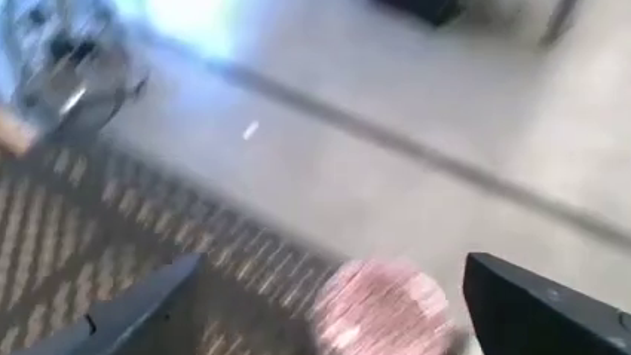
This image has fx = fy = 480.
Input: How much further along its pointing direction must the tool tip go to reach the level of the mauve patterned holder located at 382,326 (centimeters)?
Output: 8.6 centimeters
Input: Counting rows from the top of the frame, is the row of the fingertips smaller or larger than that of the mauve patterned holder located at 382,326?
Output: smaller
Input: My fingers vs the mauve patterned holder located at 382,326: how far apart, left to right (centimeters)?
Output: 2.7 centimeters right
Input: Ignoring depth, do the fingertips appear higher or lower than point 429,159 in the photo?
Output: lower
